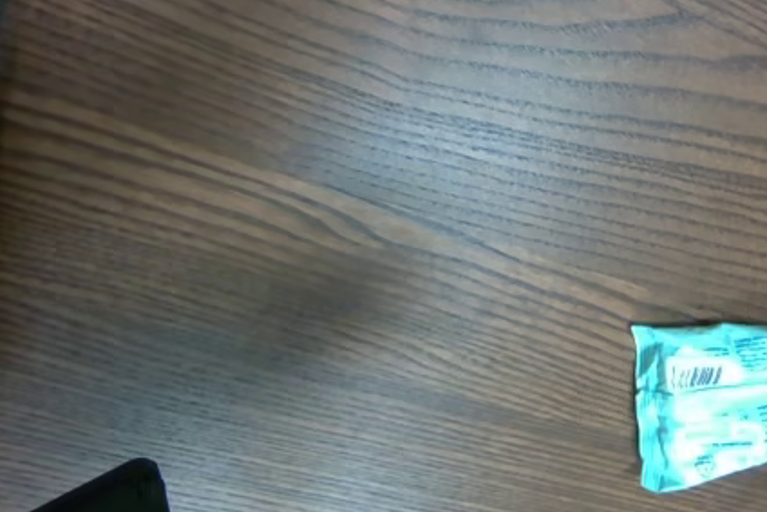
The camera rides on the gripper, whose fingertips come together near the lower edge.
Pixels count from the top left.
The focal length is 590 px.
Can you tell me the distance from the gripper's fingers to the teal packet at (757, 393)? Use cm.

24.7 cm.

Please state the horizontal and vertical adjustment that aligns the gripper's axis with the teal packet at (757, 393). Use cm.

Right by 14.7 cm / down by 10.5 cm.

